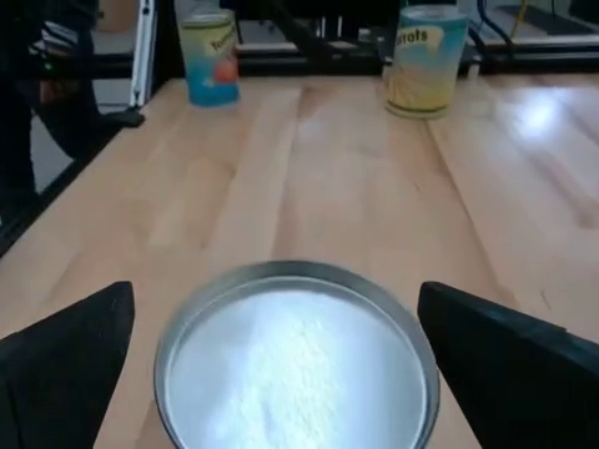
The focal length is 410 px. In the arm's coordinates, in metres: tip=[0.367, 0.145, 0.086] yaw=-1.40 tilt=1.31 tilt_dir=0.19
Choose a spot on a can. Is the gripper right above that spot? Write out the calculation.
Can: pixel (434, 24)
Spot straight below the gripper: below the picture
Offset right in the picture ~ 0.166 m
Offset up in the picture ~ 0.340 m
Picture right, in the arm's axes = (cos(yaw), sin(yaw)) = (cos(-1.40), sin(-1.40)) = (0.170, -0.985)
Picture up, in the arm's axes = (-sin(yaw), cos(yaw)) = (0.985, 0.170)
Move = offset right * picture right + offset up * picture up = 0.166 * (0.170, -0.985) + 0.340 * (0.985, 0.170) = (0.363, -0.106) m
New position = tip + move = (0.367, 0.145) + (0.363, -0.106) = (0.730, 0.039) m
Length of the move = sqrt(0.363**2 + (-0.106)**2) = 0.378 m
Lined up (within 0.02 m)? 0.378 >= 0.02, so no
